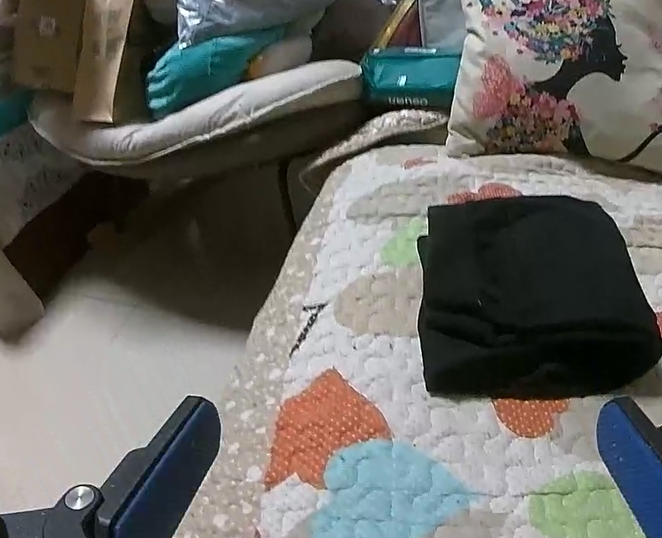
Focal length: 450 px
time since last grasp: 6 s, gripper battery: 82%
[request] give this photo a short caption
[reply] folded black cloth on a patterned quilt
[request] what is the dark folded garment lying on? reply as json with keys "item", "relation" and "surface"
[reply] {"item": "dark folded garment", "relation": "on", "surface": "quilt"}
[request] how far away is the heart-patterned quilt seen at x=449, y=507 from the black pants seen at x=532, y=299
Use mm.
[reply] 156 millimetres
[request] Please compare the spot at pixel x=89, y=41 and the heart-patterned quilt seen at x=449, y=507 and say which is nearer to the camera.
[reply] the heart-patterned quilt seen at x=449, y=507
[request] Along the viewing direction, how far away is the black pants seen at x=532, y=299 in mm?
[reply] 296 millimetres
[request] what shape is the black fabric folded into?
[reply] it's folded into a rough rectangle with slightly rounded corners.
[request] depth from camera for the spot at pixel x=449, y=220
Use mm.
[reply] 370 millimetres
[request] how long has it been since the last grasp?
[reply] 6 s
